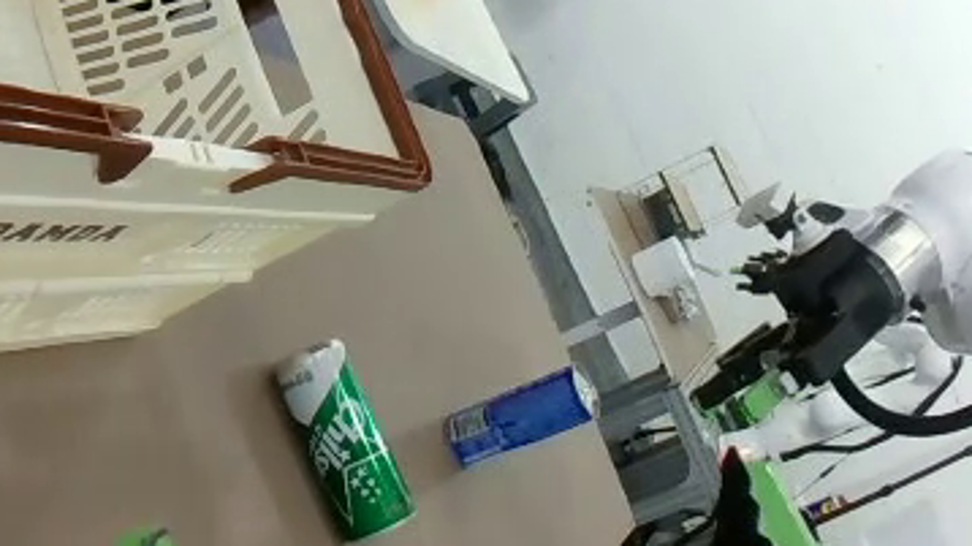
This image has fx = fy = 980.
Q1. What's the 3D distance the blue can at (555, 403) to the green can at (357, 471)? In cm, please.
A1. Around 24.6 cm.

